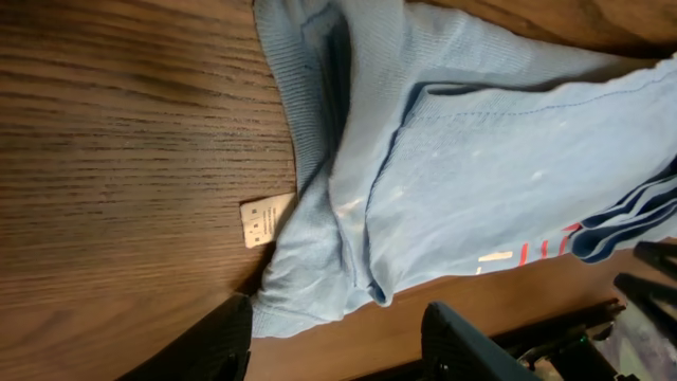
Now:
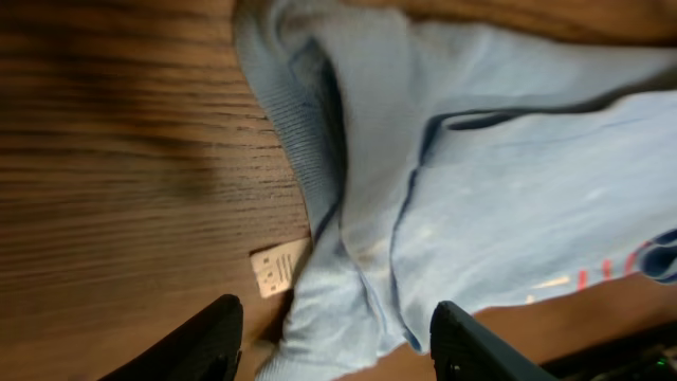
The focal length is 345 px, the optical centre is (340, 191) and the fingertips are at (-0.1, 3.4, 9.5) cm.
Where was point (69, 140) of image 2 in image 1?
[95, 75]
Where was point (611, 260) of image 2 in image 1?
[549, 240]
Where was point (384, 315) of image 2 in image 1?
[355, 269]
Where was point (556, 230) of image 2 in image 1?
[505, 204]
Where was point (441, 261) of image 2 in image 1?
[408, 224]
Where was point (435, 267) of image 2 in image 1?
[402, 228]
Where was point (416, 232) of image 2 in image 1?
[390, 191]
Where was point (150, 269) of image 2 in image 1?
[148, 210]
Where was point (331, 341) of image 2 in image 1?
[306, 291]
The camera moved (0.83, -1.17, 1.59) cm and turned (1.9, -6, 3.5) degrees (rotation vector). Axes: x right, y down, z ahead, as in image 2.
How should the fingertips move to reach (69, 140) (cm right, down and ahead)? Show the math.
Match in image 1: (95, 75)
Lens distortion: small
Without the rotation = (95, 75) rotated by (-1.9, 6, -3.5) degrees = (142, 108)
Shift in x = 142 - 69 = 73 px
Pixels from centre = 142 - 340 = -198 px
Depth = (focal length * move right - pixels from centre * move ahead) / shift = (345 * 0.83 - (-198) * 1.59) / 73 = (286.35 - (-314.82)) / 73 = 601.17 / 73 = 8.2 cm
Right of the camera = (x - centre x) * depth / focal length = (69 - 340) * 8.2 / 345 = -6.4 cm
Down from the camera = (y - centre y) * depth / focal length = (140 - 191) * 8.2 / 345 = -1.2 cm
Offset = (right, down, depth) - fingertips = (-6.4, -1.2, 8.2) - (-0.1, 3.4, 9.5) = (-6.3, -4.6, -1.3) cm
Would the fingertips close on that exact spot? no
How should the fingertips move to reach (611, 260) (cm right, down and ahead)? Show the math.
Match in image 1: (549, 240)
Lens distortion: small, but the shift is too small to rely on once the turn is undone
Depth by eye: about 21.1 cm
Right of the camera: about 16.9 cm
Down from the camera: about 4.3 cm
Offset = (right, down, depth) - fingertips = (16.9, 4.3, 21.1) - (-0.1, 3.4, 9.5) = (17.0, 0.9, 11.6) cm
Would the fingertips close on that exact spot? no
